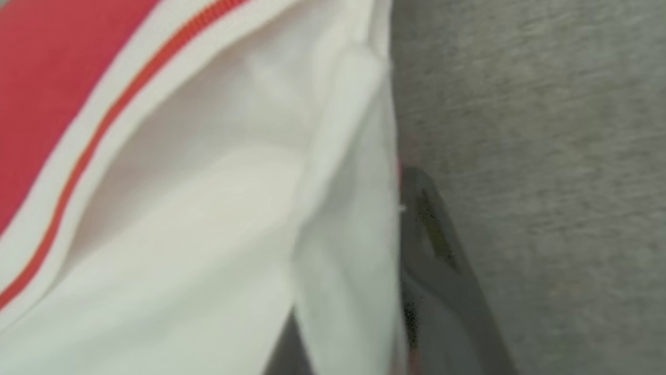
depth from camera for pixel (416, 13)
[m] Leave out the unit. 0.100
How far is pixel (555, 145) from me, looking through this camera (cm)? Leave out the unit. 9.0
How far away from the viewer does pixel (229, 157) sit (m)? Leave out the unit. 0.110
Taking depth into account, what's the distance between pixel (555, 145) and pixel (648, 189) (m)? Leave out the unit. 0.016
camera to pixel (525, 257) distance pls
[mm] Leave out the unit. 93
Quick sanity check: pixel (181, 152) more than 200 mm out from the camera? no
